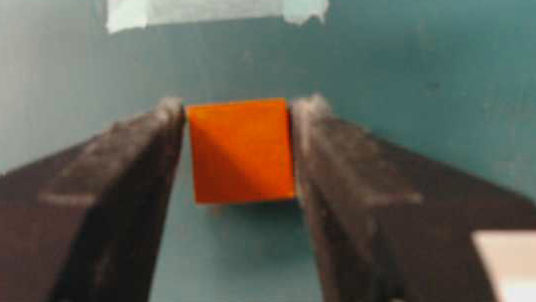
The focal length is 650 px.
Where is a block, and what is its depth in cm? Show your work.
Location: (237, 128)
Edges: (237, 103), (245, 202)
Apparent span = sqrt((245 - 237)**2 + (202 - 103)**2) = 99 px
Physical span ~ 2.5 cm
Distance from the camera = focal length * physical span / apparent span = 650 * 2.5 / 99 = 16.4 cm
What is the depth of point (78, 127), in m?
0.184
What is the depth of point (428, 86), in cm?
18.1
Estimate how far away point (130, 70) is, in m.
0.186
